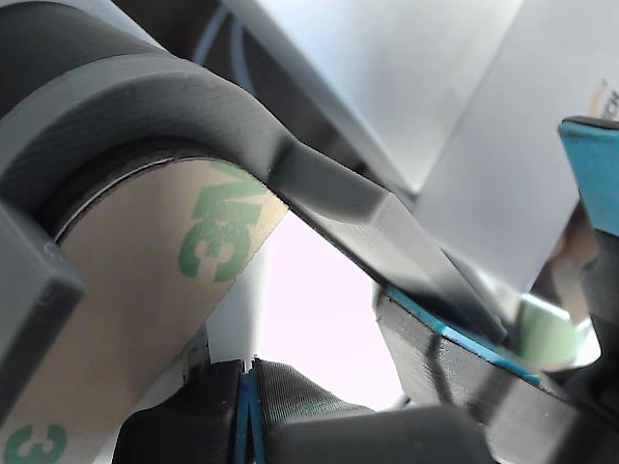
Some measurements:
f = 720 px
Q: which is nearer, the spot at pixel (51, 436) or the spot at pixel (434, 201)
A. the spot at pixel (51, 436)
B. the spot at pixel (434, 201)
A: A. the spot at pixel (51, 436)
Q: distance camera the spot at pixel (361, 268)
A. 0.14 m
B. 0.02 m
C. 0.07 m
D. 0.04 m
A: A. 0.14 m
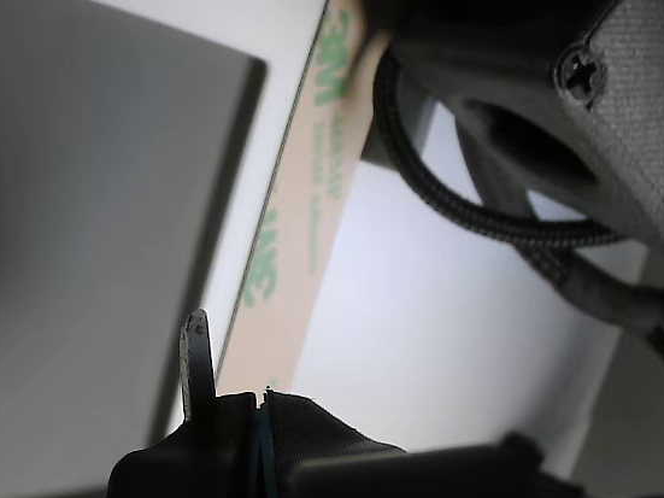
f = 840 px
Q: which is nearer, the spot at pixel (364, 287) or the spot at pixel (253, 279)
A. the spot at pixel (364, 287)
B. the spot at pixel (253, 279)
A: B. the spot at pixel (253, 279)
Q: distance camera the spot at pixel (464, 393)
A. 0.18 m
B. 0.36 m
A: B. 0.36 m
